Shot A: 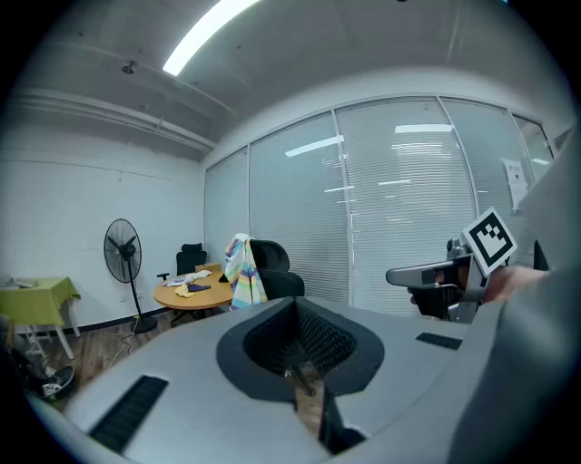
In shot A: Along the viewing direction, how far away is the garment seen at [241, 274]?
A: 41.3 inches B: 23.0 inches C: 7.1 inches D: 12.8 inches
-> B
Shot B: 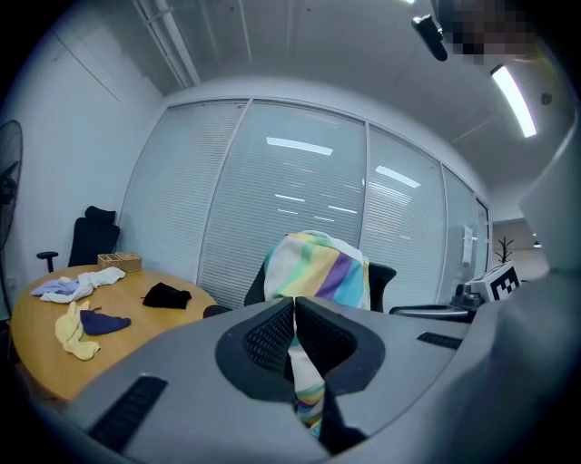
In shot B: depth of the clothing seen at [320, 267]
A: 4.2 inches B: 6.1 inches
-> B
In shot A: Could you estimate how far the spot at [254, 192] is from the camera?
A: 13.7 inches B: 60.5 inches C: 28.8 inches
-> B
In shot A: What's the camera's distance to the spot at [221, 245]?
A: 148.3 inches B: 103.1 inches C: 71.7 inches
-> C
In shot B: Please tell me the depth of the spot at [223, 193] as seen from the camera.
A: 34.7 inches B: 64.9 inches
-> A
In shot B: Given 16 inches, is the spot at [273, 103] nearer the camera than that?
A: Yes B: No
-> B
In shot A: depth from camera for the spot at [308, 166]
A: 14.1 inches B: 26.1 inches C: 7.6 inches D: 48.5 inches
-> D
